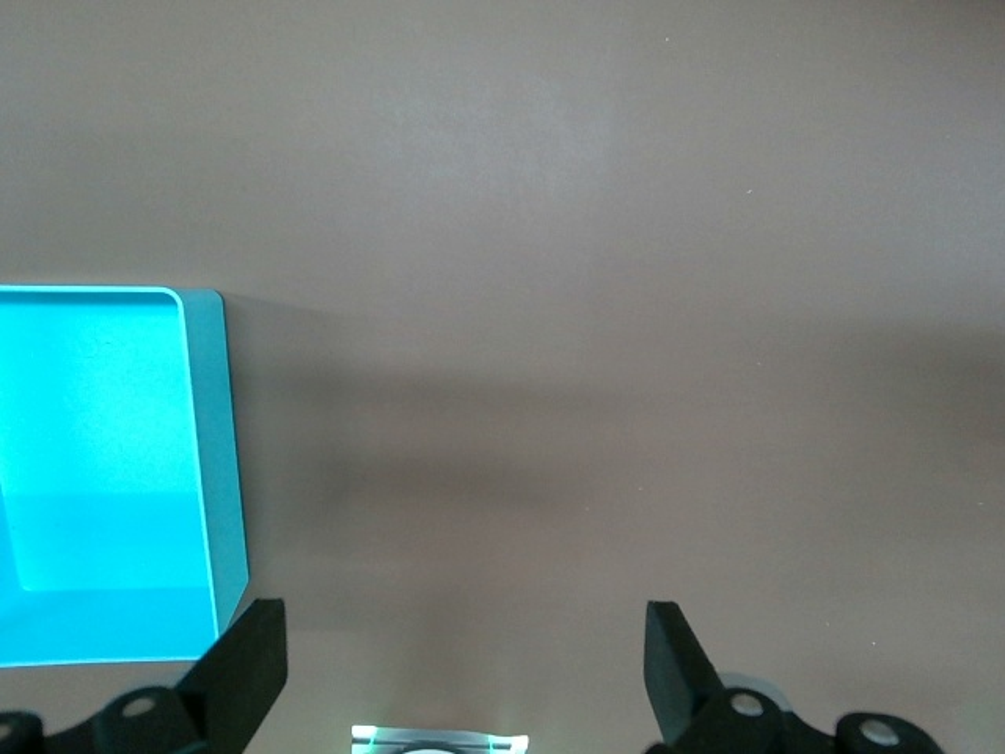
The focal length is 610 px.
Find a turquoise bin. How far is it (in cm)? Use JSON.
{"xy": [123, 556], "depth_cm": 60.8}
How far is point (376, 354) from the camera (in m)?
0.58
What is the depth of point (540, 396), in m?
0.60
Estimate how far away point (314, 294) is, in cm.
56.1
